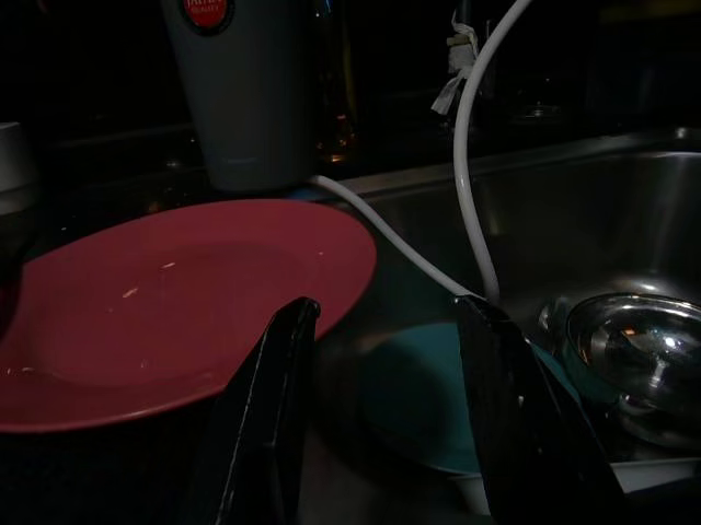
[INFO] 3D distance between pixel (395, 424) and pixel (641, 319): 27.3cm
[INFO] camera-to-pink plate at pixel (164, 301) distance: 26.4cm
